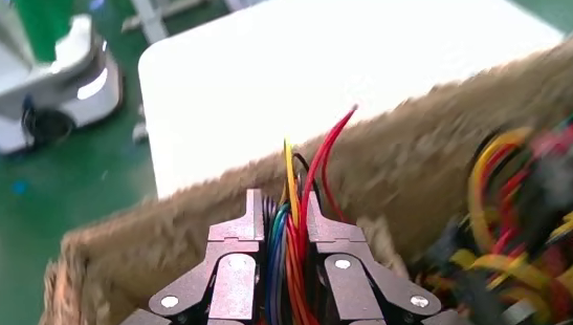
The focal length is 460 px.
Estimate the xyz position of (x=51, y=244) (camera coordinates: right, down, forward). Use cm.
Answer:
(-90.5, 31.5, 167.2)

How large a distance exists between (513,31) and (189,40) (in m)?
0.555

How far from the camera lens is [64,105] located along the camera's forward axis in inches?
76.57

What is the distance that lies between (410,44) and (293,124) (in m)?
0.217

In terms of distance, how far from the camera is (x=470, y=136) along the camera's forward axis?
208 millimetres

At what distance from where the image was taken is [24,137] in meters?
2.032

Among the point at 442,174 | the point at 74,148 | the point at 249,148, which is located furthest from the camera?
the point at 74,148

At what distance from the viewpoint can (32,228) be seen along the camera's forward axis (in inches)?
69.61

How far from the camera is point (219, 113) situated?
0.715 meters

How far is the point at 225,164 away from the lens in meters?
0.632

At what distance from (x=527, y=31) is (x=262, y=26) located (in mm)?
431

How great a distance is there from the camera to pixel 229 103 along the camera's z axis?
72.8 centimetres

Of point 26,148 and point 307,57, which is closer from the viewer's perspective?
point 307,57

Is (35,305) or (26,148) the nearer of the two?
(35,305)

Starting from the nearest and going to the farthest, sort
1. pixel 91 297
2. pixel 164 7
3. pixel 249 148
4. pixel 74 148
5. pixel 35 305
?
pixel 91 297
pixel 249 148
pixel 35 305
pixel 74 148
pixel 164 7

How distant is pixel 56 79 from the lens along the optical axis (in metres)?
1.857

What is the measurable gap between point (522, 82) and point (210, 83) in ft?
2.062

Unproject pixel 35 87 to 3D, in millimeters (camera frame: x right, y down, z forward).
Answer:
(-1051, -314, 1853)

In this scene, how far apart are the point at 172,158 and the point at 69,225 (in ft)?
4.188

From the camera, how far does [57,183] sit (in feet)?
6.303

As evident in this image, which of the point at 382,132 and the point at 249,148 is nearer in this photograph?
the point at 382,132

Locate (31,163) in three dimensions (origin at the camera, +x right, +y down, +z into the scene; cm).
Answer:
(-121.2, 0.0, 208.4)

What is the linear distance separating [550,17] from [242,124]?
155.7cm
